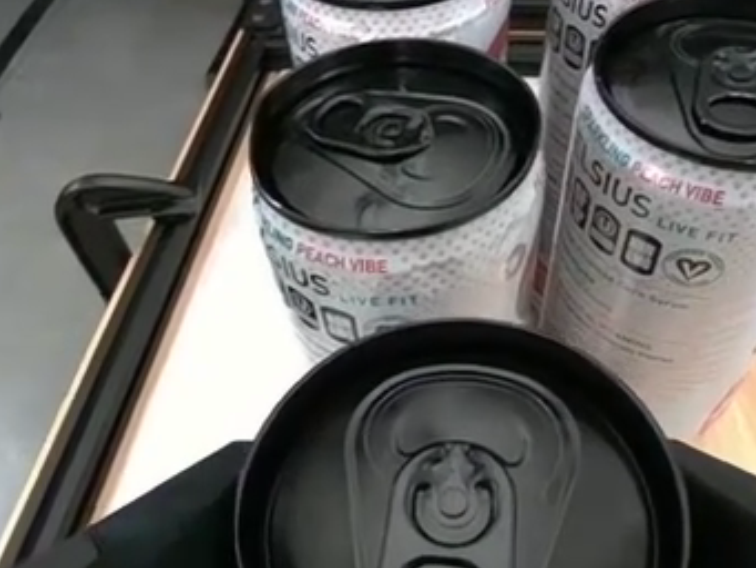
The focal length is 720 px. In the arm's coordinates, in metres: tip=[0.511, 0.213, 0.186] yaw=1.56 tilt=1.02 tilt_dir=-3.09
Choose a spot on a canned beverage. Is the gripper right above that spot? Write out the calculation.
Canned beverage: at (460, 520)
Where the gripper would land: (442, 469)
Gap right in the image ≈ 0.002 m
Gap up in the image ≈ -0.018 m
Image right, in the arm's axes = (cos(yaw), sin(yaw)) = (cos(1.56), sin(1.56)) = (0.011, 1.000)
Image up, in the arm's axes = (-sin(yaw), cos(yaw)) = (-1.000, 0.011)
Move = gap right · image right + gap up · image up = 0.002 · (0.011, 1.000) + (-0.018) · (-1.000, 0.011) = (0.018, 0.002) m
Goal = tip + move = (0.511, 0.213) + (0.018, 0.002) = (0.529, 0.215) m
Distance to move = √(0.018² + 0.002²) = 0.018 m
Lined up (within 0.02 m)? 0.018 < 0.02, so yes
